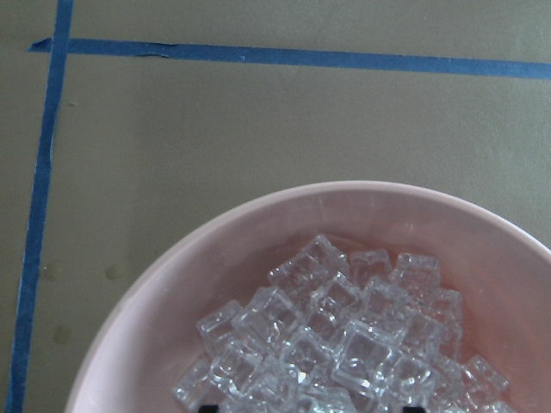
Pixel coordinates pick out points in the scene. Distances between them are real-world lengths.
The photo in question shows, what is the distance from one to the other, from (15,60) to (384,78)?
0.757 ft

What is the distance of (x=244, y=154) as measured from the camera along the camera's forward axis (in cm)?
24.3

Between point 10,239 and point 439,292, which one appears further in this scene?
point 10,239

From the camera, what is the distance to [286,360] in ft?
0.597

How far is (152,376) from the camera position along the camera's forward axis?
17.9cm

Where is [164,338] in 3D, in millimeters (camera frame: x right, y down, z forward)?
(-49, 59, 175)

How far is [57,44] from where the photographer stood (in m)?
0.248

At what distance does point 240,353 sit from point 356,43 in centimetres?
19.5

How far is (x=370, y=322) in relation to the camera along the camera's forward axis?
0.617 feet

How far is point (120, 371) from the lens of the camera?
0.150m

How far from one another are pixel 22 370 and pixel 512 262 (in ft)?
0.846

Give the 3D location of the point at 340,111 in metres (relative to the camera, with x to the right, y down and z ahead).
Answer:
(0.040, -0.058, 0.246)

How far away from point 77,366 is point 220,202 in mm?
125

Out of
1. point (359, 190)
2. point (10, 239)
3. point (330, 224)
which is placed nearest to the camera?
point (359, 190)

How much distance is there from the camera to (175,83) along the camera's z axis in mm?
247

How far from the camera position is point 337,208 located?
0.156 m

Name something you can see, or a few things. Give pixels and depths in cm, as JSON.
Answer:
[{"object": "ice", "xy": [345, 343], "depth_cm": 18.4}]
